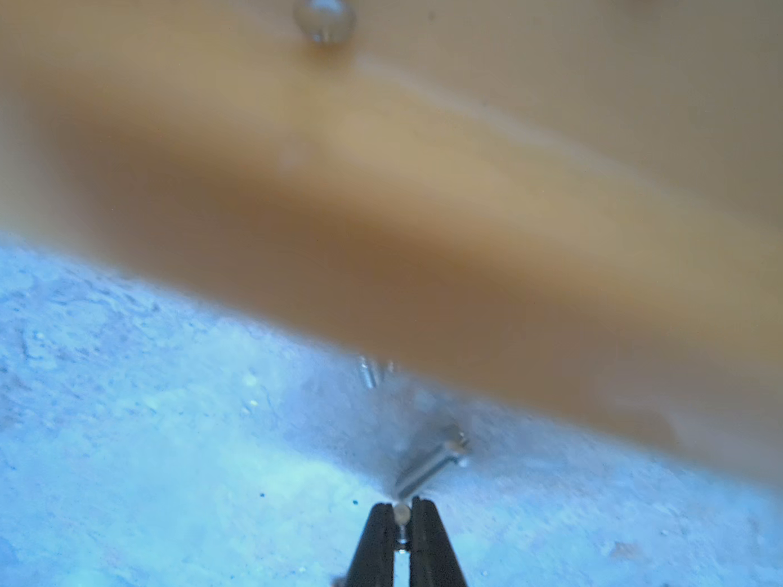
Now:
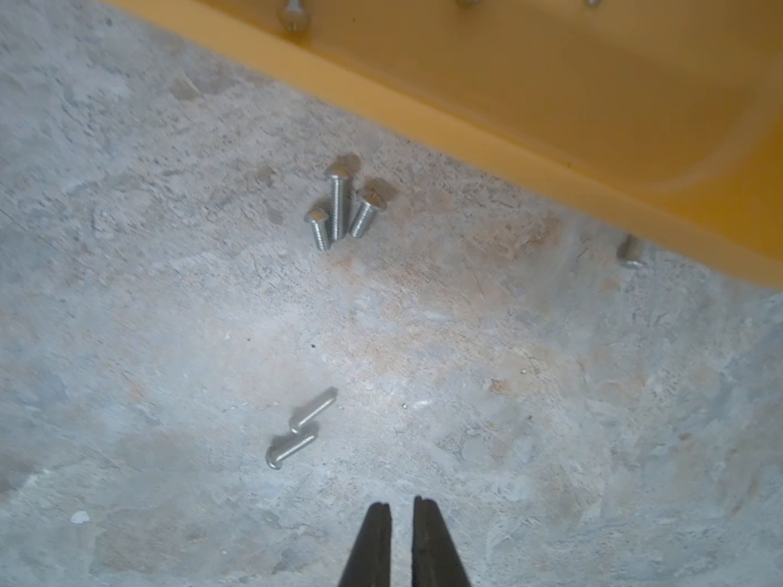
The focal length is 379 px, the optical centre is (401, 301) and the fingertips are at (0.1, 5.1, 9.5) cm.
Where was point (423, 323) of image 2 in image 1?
[519, 473]
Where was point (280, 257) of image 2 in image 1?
[305, 389]
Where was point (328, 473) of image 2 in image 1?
out of view
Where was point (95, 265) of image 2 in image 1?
[36, 404]
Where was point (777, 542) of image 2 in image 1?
out of view
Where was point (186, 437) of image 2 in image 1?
out of view
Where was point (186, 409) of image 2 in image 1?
[179, 575]
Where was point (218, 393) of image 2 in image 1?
[223, 557]
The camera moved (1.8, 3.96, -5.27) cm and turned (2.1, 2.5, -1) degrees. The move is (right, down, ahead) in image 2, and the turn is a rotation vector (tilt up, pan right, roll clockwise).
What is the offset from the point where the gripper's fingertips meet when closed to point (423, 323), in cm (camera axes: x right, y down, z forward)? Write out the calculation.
In image 1: (519, 473)
Lens distortion: small
Corrected for the turn = (519, 473) rotated by (-2.1, -2.5, 1) degrees = (500, 490)
Disparity in y = 490 − 323 = 167 px
Pixels from centre = 490 − 301 = 189 px
Depth = (focal length × move down − pixels from centre × move ahead) / disparity = (379 × 3.96 − 189 × (-5.27)) / 167 = (1500.84 − (-996.03)) / 167 = 2496.87 / 167 = 15.0 cm
Right of the camera = (x − centre x) × depth / focal length = (423 − 401) × 15.0 / 379 = 0.9 cm
Down from the camera = (y − centre y) × depth / focal length = (323 − 301) × 15.0 / 379 = 0.9 cm
Offset = (right, down, depth) − fingertips = (0.9, 0.9, 15.0) − (0.1, 5.1, 9.5) = (0.8, -4.2, 5.5) cm
Between the fingers? no
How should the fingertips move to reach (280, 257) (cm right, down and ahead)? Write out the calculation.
In image 1: (305, 389)
Lens distortion: small
Corrected for the turn = (305, 389) rotated by (-2.1, -2.5, 1) degrees = (285, 403)
Disparity in y = 403 − 257 = 146 px
Pixels from centre = 403 − 301 = 102 px
Depth = (focal length × move down − pixels from centre × move ahead) / disparity = (379 × 3.96 − 102 × (-5.27)) / 146 = (1500.84 − (-537.54)) / 146 = 2038.38 / 146 = 14.0 cm
Right of the camera = (x − centre x) × depth / focal length = (280 − 401) × 14.0 / 379 = -4.5 cm
Down from the camera = (y − centre y) × depth / focal length = (257 − 301) × 14.0 / 379 = -1.6 cm
Offset = (right, down, depth) − fingertips = (-4.5, -1.6, 14.0) − (0.1, 5.1, 9.5) = (-4.6, -6.7, 4.5) cm
Between the fingers? no
